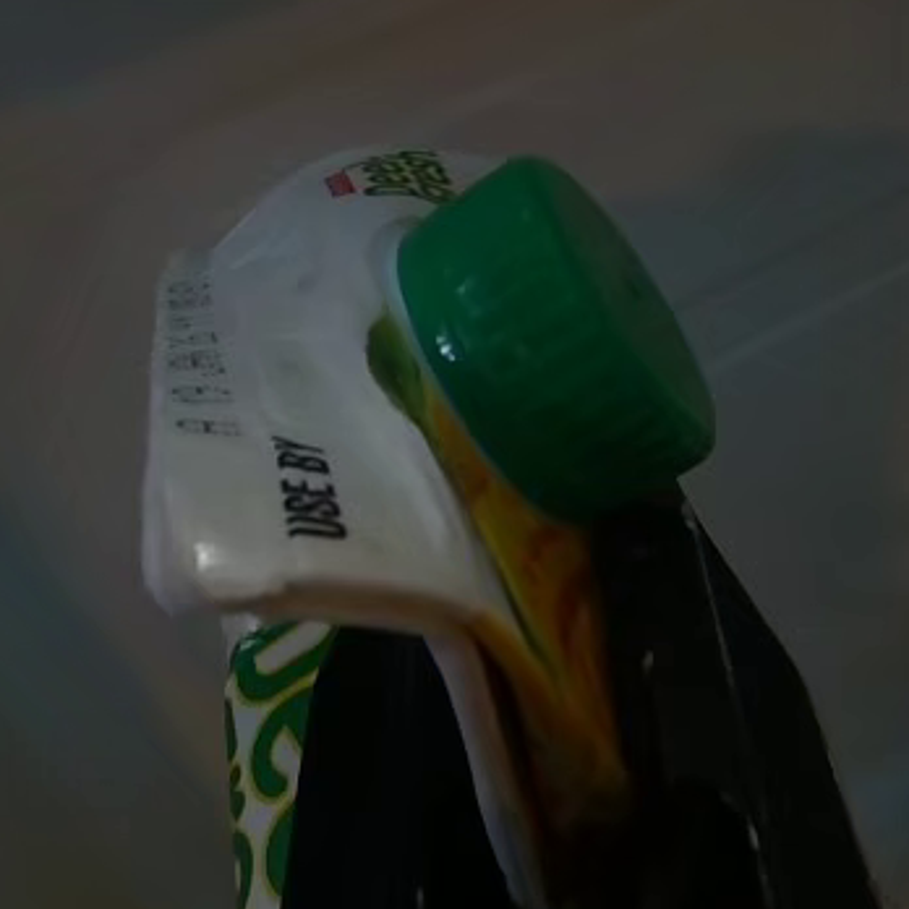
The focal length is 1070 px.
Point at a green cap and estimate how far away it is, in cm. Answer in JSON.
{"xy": [549, 338], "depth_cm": 6.7}
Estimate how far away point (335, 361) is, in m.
0.068
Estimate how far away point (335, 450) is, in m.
0.062
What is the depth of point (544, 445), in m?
0.068
